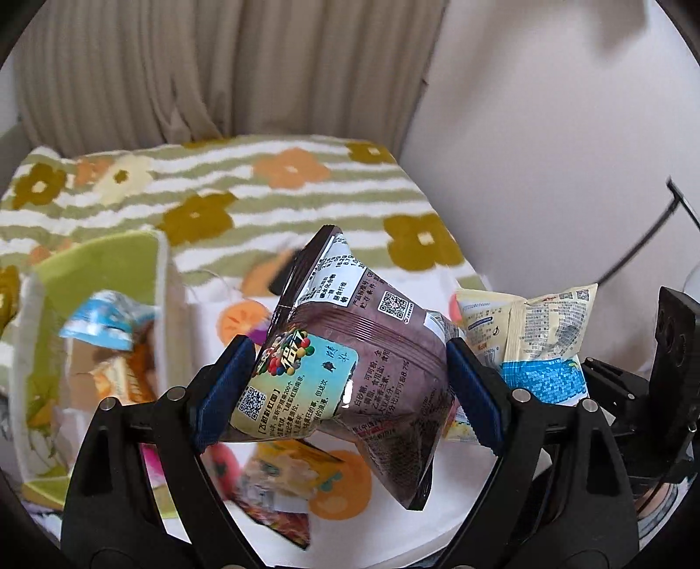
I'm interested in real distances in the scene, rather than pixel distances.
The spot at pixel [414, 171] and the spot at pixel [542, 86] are 0.874 meters apart.
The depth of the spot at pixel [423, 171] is 1.297 meters.
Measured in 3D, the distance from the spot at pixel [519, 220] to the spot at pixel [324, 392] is 0.961 meters.
